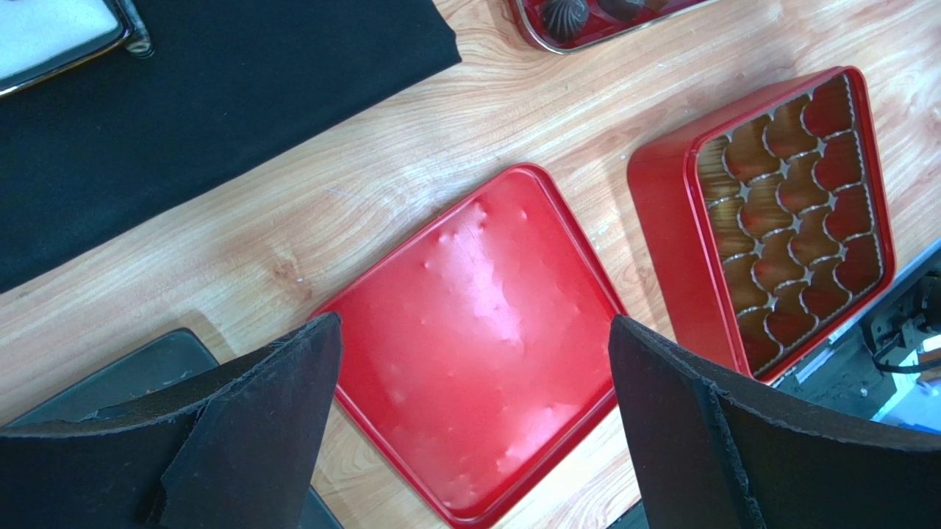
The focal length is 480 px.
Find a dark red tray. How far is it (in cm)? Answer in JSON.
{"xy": [475, 390], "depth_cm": 31.2}
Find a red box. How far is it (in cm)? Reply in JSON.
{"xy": [756, 184], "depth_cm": 34.2}
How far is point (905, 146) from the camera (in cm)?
47.4
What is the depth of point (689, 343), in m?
0.365
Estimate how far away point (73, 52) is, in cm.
20.0
